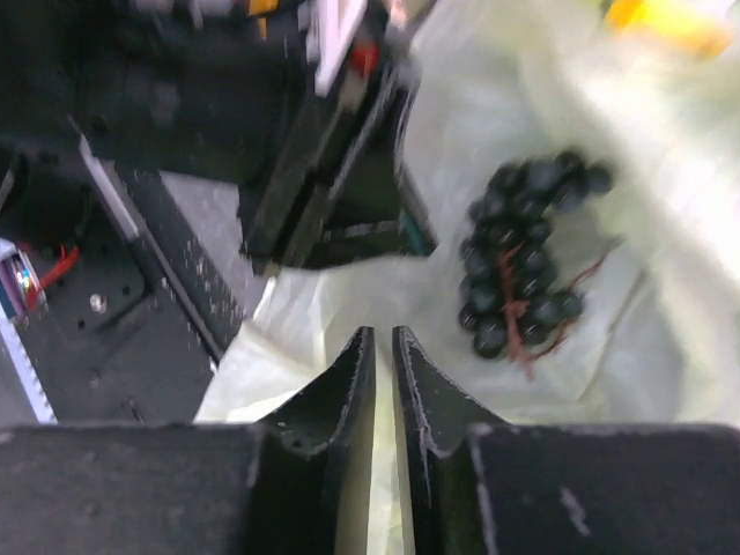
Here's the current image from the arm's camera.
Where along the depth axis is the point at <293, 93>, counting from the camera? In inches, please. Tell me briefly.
6.3 in.

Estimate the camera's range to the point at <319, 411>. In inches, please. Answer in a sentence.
I'd estimate 3.3 in.

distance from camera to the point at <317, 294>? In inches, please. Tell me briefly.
11.5 in, roughly.

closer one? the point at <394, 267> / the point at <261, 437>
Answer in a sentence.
Pretty sure it's the point at <261, 437>.

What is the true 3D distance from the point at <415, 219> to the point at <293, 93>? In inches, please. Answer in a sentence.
It comes to 3.5 in.

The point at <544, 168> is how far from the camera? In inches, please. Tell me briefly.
Roughly 10.7 in from the viewpoint.

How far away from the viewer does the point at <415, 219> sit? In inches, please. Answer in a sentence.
The point at <415, 219> sits about 9.0 in away.

